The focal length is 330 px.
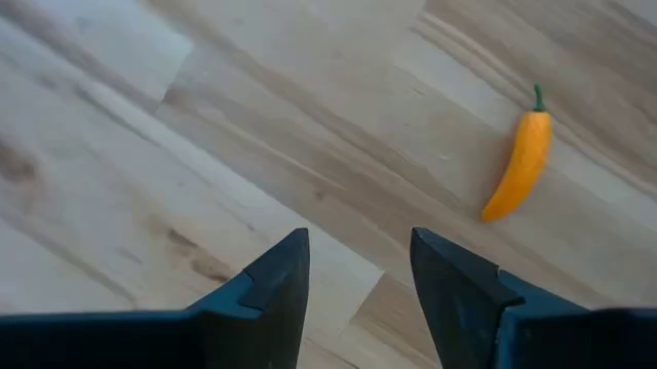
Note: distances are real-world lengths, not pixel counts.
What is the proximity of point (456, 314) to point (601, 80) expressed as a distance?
0.148 meters

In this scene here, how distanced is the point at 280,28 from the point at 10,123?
6.14 inches

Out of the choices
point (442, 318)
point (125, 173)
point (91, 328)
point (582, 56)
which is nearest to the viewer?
point (91, 328)

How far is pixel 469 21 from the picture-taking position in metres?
0.157

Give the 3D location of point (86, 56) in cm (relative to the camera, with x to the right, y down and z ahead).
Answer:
(-13.0, -6.8, 17.3)

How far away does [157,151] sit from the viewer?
17.4cm

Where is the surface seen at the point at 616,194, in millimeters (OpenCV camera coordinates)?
(135, 4, 158)

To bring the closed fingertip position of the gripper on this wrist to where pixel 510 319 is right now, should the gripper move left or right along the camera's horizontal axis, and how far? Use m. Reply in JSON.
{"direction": "right", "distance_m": 0.020}

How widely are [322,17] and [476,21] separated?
0.073 meters

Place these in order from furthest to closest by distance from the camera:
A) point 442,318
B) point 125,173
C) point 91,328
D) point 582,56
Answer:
point 125,173
point 582,56
point 442,318
point 91,328

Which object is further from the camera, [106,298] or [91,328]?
[106,298]

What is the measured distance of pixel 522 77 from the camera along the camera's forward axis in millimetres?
157

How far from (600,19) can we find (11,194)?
0.313 meters

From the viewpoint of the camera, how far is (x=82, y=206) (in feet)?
0.589

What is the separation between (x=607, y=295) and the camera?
0.162m

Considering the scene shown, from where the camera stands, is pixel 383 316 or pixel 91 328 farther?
pixel 383 316

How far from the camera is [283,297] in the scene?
0.067 meters

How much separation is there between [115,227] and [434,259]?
6.78 inches

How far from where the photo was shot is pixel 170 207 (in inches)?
6.92

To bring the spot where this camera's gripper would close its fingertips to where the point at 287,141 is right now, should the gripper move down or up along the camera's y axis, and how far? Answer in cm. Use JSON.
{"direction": "up", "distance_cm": 4.1}

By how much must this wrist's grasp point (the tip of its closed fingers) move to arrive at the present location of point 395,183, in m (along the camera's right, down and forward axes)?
(0.020, -0.019, 0.057)

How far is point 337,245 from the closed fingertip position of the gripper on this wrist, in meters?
0.063

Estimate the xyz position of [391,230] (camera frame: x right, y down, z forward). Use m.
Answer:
(0.029, 0.022, 0.168)

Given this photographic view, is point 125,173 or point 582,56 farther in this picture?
point 125,173

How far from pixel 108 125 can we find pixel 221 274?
9.9cm

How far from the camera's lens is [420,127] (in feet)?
0.534

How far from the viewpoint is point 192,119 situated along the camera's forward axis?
171 millimetres
